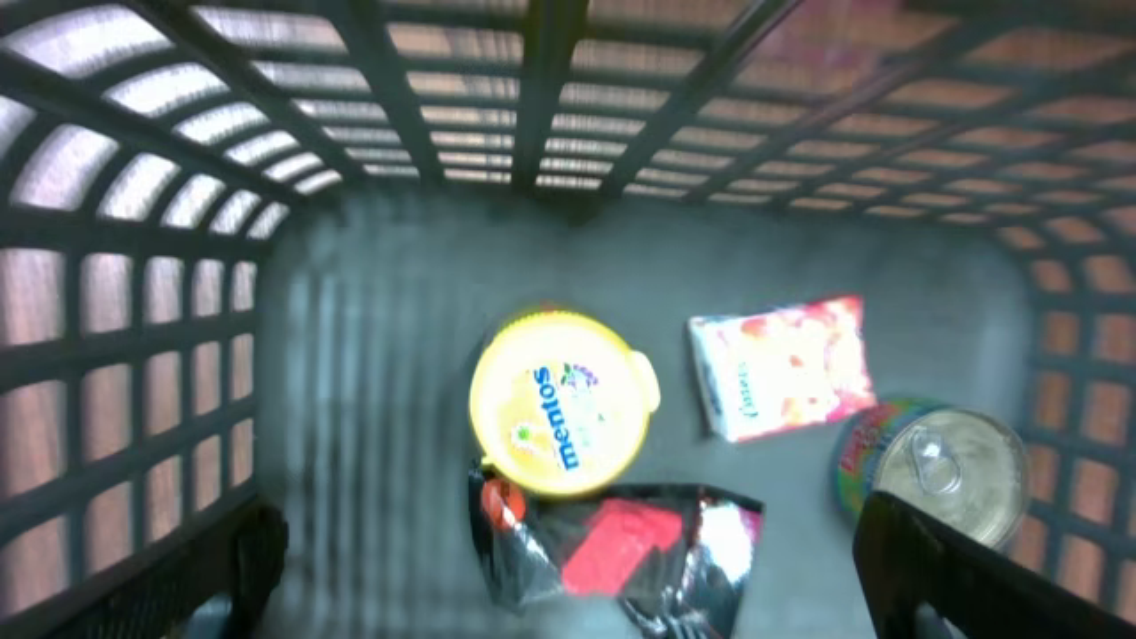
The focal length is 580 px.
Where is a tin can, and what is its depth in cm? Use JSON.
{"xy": [929, 451], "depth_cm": 25.7}
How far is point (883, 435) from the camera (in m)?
0.26
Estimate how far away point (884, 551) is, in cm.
8.7
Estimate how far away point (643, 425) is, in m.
0.18
